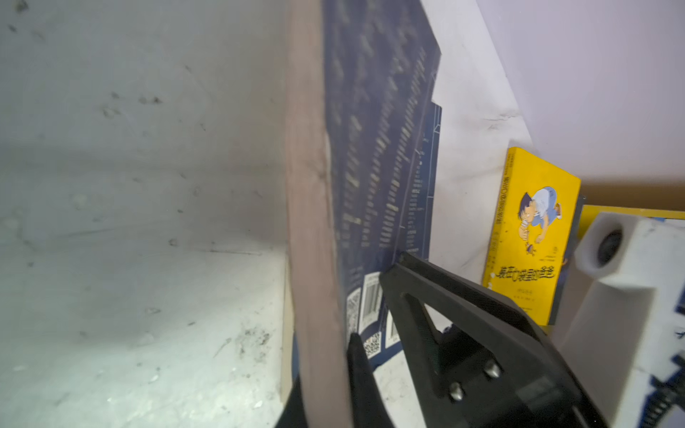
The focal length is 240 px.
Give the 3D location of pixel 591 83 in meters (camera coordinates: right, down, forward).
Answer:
(0.327, -0.151, 0.308)

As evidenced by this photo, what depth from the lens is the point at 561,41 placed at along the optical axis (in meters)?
0.276

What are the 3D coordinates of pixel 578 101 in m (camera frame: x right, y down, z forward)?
(0.340, -0.143, 0.338)

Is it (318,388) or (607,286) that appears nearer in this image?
(318,388)

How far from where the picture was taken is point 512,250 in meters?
0.317

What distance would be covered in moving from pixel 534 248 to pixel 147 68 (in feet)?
1.430

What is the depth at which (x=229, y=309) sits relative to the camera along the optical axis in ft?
0.382

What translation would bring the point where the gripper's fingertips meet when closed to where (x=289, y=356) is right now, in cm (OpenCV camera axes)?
(-2.6, 2.9, 4.6)

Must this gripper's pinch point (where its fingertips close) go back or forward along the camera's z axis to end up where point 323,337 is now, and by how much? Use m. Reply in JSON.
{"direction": "back", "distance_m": 0.019}

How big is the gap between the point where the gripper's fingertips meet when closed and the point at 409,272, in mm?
63

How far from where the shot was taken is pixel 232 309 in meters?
0.117

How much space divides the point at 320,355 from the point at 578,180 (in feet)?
1.535

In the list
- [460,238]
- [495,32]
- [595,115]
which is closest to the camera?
[460,238]

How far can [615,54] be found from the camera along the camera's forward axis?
0.269 m

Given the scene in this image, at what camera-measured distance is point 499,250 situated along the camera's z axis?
30.5 cm

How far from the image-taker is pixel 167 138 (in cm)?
9.4

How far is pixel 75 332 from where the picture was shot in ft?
0.277

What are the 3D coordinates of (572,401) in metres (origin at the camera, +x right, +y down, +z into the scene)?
(0.095, 0.072, 0.097)

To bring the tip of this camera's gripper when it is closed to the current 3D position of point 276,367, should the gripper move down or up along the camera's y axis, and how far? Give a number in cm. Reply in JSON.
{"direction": "down", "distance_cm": 3.2}

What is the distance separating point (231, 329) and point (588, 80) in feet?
1.530

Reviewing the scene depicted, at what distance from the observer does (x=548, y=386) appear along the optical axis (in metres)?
0.098

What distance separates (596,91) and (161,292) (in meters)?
0.498

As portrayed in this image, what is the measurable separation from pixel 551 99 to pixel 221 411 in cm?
49.9

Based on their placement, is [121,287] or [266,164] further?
[266,164]

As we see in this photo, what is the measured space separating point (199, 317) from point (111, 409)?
0.040 metres

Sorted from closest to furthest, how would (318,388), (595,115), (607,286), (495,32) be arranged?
(318,388), (607,286), (495,32), (595,115)
